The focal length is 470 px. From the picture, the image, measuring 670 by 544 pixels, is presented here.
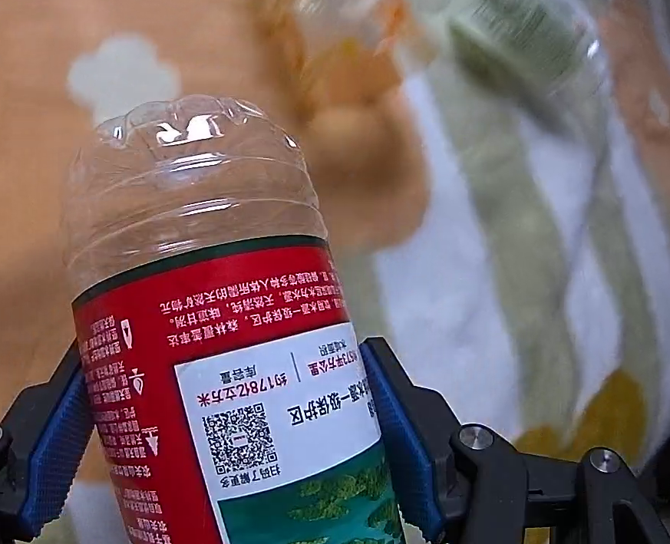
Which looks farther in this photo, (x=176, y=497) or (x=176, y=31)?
(x=176, y=31)

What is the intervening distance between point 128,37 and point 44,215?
0.285 ft

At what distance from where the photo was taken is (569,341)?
0.263 meters

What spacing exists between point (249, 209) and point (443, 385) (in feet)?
0.488

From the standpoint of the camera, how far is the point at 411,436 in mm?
88

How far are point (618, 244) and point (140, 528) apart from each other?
372mm

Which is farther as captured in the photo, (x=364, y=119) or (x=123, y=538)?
(x=364, y=119)

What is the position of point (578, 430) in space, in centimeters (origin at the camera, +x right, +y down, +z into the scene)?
(16.1, 10.2, 26.5)

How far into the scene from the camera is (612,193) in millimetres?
342

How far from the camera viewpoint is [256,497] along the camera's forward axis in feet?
0.250

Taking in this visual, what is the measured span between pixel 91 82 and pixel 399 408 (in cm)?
16.2

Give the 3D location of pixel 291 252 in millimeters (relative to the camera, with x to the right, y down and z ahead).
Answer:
(-8, -4, 91)

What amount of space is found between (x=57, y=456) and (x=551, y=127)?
330 millimetres

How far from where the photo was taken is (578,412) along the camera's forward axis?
0.265 m

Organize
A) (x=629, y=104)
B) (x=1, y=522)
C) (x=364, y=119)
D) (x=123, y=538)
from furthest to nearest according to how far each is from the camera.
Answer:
1. (x=629, y=104)
2. (x=364, y=119)
3. (x=123, y=538)
4. (x=1, y=522)

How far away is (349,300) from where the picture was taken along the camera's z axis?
0.194 metres

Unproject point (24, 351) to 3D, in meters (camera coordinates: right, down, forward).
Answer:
(-0.101, 0.029, 0.132)

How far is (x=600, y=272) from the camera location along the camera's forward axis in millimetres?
303

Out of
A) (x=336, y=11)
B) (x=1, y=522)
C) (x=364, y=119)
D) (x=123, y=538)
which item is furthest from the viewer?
(x=364, y=119)

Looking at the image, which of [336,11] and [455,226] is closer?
[336,11]

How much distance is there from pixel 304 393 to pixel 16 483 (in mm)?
55

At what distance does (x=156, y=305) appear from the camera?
0.081 m

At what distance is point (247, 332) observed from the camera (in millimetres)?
83
